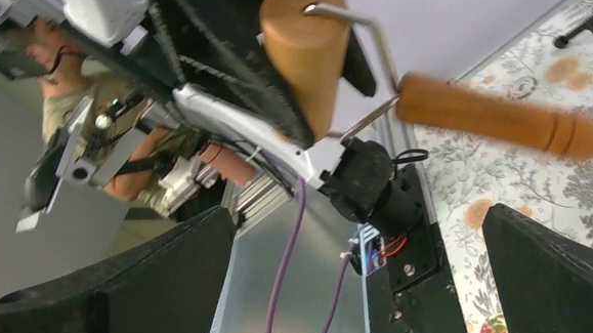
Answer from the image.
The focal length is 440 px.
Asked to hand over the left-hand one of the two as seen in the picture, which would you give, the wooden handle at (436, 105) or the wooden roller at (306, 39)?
the wooden roller
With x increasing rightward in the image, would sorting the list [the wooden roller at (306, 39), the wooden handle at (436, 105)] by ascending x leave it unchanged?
yes
